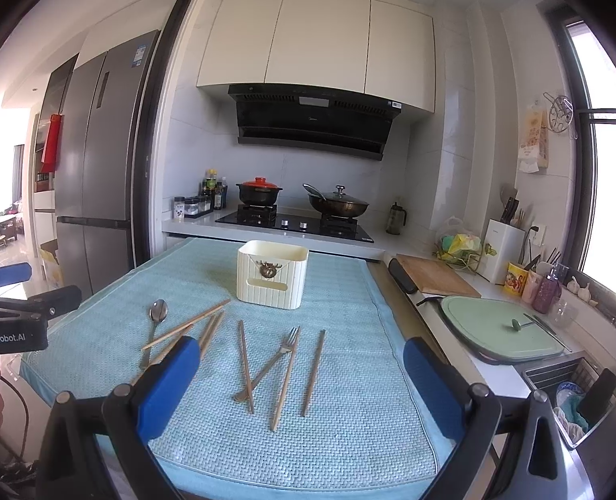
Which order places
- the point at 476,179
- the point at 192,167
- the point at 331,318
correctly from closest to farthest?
the point at 331,318 < the point at 476,179 < the point at 192,167

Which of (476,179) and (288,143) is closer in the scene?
(476,179)

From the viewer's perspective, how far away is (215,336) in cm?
43.8

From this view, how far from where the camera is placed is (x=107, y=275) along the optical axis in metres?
1.058

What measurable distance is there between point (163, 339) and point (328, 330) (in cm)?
34.7

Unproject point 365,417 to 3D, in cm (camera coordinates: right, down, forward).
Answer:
(8.8, 24.7, 29.7)

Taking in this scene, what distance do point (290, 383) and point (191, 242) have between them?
805 mm

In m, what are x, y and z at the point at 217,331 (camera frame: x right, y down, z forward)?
(-0.183, 0.163, 0.455)

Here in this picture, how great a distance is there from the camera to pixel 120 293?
499 millimetres

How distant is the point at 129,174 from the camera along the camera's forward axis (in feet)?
2.985

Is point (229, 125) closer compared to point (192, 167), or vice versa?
point (192, 167)

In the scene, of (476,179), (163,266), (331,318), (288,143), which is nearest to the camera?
(331,318)

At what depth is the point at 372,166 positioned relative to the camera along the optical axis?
1.484 m

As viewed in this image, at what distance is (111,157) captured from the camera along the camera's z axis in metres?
0.889

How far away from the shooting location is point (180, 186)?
114.8 centimetres

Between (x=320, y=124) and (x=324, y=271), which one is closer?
(x=324, y=271)

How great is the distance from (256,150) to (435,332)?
1.435m

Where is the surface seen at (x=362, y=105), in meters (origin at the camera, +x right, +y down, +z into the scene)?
(0.284, -0.745, 1.094)

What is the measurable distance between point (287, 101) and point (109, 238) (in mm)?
1212

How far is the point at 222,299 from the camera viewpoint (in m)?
0.575

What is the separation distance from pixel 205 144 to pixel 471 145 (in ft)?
4.915

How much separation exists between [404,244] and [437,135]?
595mm

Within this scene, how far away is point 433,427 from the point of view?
0.891 ft
